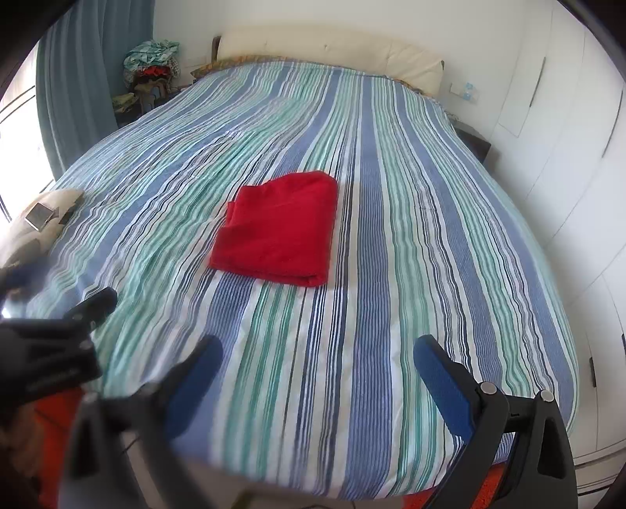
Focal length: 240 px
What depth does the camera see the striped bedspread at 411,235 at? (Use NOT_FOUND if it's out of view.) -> Around 444 millimetres.
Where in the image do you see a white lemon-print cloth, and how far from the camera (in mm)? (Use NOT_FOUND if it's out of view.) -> NOT_FOUND
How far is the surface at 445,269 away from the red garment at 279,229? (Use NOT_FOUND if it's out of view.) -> ~300 millimetres
